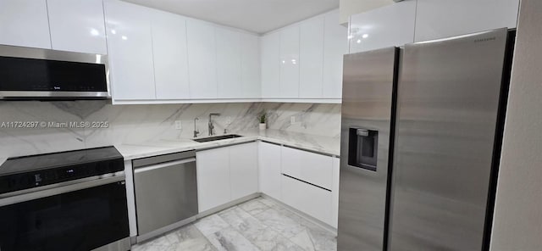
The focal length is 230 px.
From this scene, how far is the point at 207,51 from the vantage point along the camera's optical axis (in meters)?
2.75

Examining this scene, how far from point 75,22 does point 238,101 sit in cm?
177

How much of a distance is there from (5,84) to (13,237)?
1.10 m

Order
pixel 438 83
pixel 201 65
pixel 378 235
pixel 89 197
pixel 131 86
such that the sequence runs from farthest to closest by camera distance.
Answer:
pixel 201 65, pixel 131 86, pixel 89 197, pixel 378 235, pixel 438 83

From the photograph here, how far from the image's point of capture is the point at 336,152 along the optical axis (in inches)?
85.7

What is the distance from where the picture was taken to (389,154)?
1396 mm

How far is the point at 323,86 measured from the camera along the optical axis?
254 cm

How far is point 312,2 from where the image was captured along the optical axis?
222cm

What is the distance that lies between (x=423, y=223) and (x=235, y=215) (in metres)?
2.00

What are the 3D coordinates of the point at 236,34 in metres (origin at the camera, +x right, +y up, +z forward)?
(-0.44, 1.18, 2.99)

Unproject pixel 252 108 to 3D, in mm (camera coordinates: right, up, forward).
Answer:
(-294, 280, 3723)

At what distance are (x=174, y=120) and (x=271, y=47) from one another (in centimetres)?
160

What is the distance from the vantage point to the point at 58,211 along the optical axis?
178 centimetres

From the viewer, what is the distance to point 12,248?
65.0 inches

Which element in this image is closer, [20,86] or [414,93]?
[414,93]

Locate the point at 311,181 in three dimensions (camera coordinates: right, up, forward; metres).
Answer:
(0.43, -0.60, 2.45)

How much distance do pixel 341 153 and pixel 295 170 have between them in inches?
40.0

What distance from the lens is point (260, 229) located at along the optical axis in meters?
2.45

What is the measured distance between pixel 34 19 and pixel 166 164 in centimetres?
151

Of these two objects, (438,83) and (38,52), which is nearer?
(438,83)

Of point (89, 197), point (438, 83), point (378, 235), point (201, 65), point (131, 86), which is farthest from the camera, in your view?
point (201, 65)

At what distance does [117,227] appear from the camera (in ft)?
6.72

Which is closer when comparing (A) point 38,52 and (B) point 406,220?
(B) point 406,220
